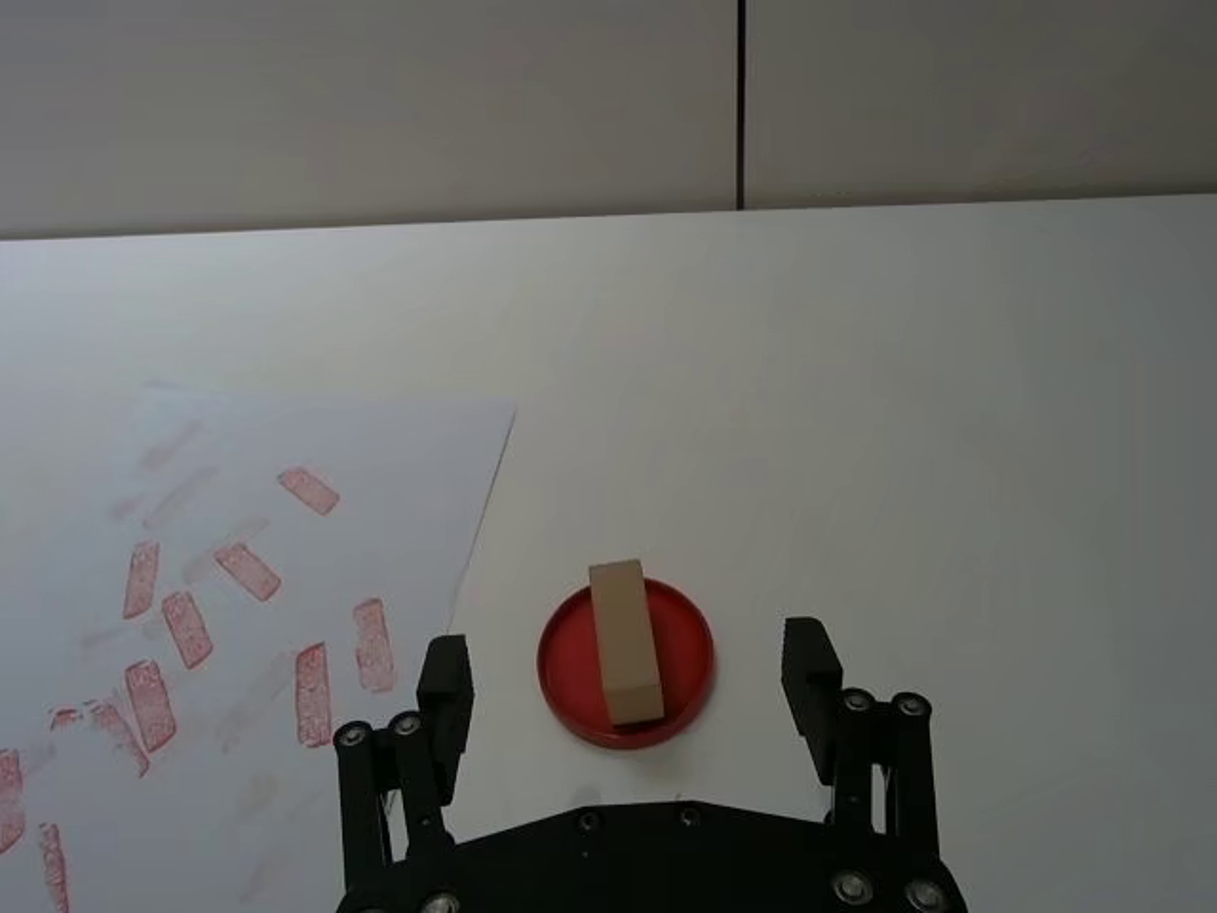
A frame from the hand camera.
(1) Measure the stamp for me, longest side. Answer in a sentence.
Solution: Measured end to end, the stamp is approximately 2.1 inches.
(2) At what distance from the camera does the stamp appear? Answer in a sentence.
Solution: In camera coordinates, the stamp has a depth of 9.4 inches.
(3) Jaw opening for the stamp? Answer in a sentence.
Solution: The stamp measures 0.7 inches across.
